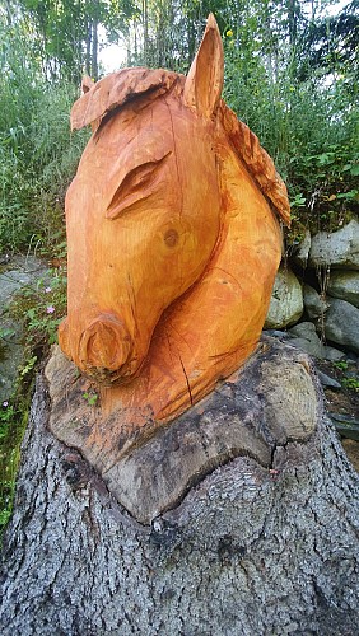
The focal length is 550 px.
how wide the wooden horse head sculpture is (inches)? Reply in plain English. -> Looks like 16.5 inches.
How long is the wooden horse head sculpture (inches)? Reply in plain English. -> About 32.3 inches, I think.
